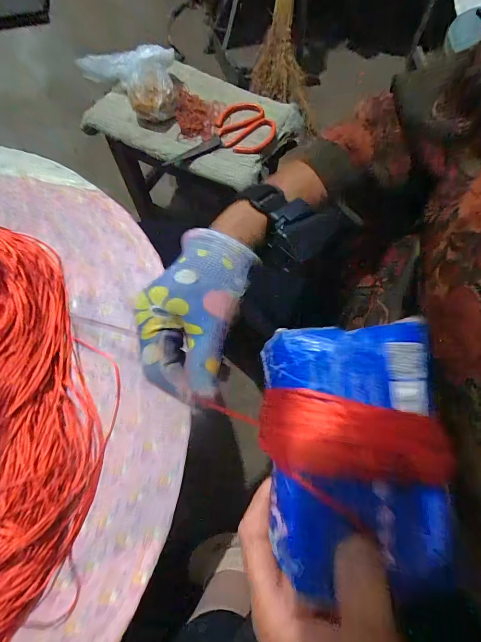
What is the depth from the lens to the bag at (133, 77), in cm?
56.4
